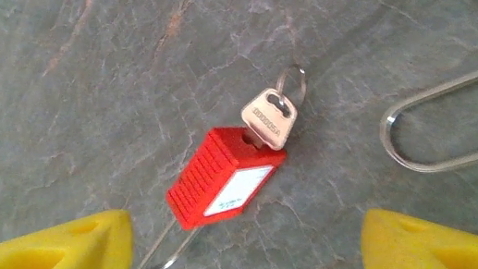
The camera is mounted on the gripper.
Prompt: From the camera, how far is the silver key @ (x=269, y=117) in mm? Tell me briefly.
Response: Around 158 mm.

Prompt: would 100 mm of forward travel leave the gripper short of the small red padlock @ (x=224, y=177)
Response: No

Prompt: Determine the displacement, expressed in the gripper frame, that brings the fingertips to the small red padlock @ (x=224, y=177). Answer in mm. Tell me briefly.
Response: Shift 9 mm left, 25 mm down and 51 mm forward.

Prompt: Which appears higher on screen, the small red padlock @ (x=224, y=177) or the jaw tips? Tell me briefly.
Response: In the image, the small red padlock @ (x=224, y=177) appears higher than the jaw tips.

